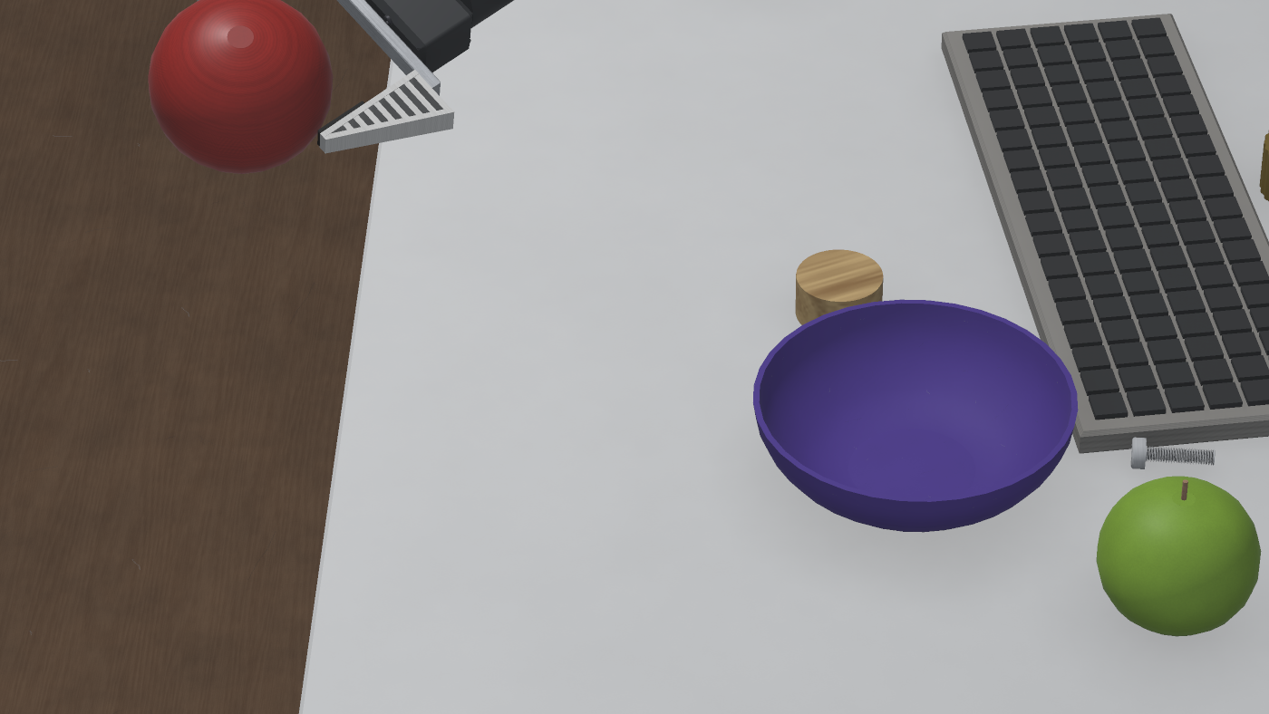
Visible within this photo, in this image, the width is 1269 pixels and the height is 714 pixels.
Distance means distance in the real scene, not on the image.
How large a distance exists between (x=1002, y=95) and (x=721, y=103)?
153 millimetres

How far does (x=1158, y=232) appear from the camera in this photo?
2.111 metres

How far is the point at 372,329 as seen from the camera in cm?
208.1

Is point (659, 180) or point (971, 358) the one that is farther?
point (659, 180)

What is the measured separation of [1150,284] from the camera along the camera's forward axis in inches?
81.75

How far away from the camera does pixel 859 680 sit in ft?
6.136

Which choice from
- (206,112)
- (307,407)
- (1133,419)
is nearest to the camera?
(206,112)

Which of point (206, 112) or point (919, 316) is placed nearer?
point (206, 112)

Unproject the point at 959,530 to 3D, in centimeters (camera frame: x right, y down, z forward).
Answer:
(15.5, 8.3, 195.3)

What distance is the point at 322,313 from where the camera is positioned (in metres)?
3.203

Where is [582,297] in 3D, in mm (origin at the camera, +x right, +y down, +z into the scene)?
(-27, -30, 2101)

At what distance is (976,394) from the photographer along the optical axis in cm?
201.2

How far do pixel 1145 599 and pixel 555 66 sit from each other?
1.847ft

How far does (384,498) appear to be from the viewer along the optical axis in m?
1.976

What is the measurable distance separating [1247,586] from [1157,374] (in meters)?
0.185

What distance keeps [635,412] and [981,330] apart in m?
0.175

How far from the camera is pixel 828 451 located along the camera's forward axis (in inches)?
78.44
